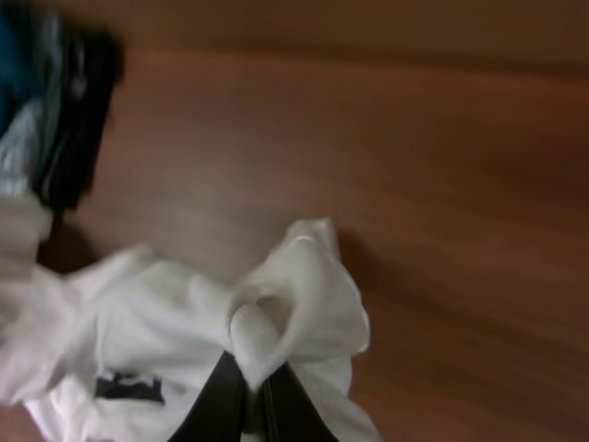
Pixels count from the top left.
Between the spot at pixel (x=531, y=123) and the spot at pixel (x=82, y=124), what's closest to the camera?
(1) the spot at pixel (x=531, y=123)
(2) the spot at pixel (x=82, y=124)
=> 1
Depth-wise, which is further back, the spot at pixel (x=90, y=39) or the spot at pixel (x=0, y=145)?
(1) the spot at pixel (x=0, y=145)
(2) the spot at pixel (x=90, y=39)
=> 2
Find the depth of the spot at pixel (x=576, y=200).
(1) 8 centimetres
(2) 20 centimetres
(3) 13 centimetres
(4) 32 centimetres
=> 4
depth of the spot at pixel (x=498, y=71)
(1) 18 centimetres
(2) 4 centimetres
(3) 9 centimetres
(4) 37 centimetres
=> 4
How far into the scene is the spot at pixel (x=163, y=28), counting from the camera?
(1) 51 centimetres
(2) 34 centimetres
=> 1
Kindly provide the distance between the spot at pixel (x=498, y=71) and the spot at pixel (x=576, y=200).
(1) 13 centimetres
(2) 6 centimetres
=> 1
